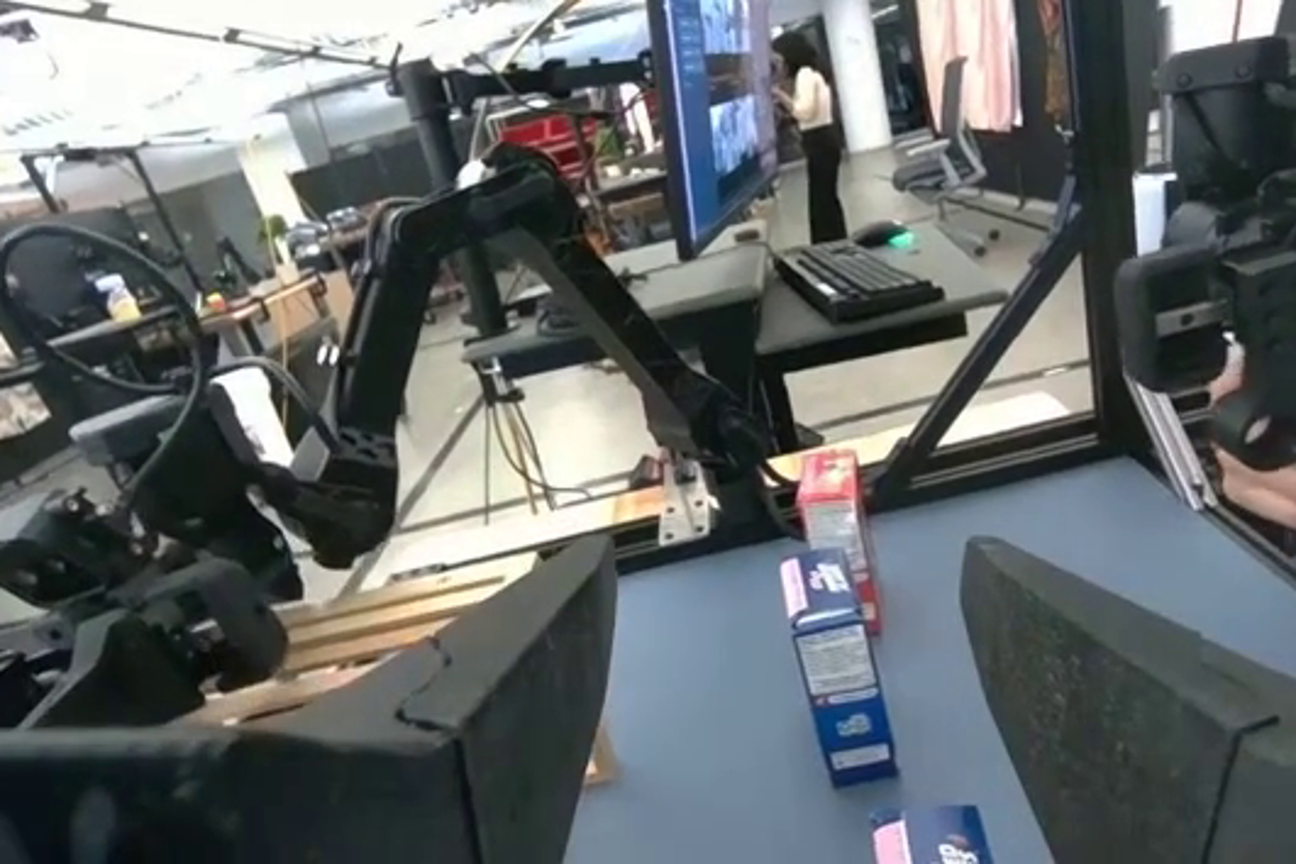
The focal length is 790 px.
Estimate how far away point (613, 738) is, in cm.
55.6
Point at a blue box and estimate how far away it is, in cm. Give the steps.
Pixel: (840, 677)
Edges: (809, 553), (866, 778)
Apparent span = sqrt((866 - 809)^2 + (778 - 553)^2) = 232 px
Actual span: about 13.7 cm
Depth = focal length * actual span / apparent span = 790 * 13.7 / 232 = 46.7 cm
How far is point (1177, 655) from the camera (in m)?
0.070
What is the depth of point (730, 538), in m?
0.753
